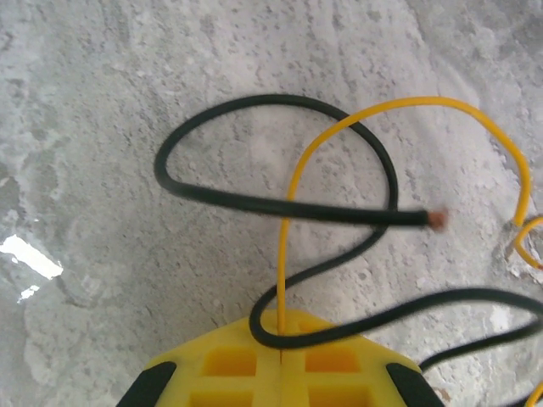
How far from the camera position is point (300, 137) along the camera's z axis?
0.087 metres

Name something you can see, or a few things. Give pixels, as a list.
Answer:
- black rubber-coated wire (254, 199)
- thin yellow wire (283, 243)

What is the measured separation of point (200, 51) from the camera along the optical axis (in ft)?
0.256

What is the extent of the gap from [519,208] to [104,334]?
0.131 meters

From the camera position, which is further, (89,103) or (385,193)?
(385,193)

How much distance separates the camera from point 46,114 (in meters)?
0.073

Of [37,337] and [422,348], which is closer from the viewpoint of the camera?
[37,337]

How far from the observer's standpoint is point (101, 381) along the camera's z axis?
0.282ft

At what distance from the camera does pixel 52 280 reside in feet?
0.259

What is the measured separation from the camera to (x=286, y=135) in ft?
0.283

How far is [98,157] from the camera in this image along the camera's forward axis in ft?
0.252

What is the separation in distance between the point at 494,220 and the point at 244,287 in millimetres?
83

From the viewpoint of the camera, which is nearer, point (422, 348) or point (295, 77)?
point (295, 77)

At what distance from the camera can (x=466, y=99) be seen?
0.097 meters

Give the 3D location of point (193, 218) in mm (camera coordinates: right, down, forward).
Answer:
(-21, 4, 84)

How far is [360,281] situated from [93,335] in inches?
2.90

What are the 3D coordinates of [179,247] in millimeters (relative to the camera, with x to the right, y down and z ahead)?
(-25, 11, 85)
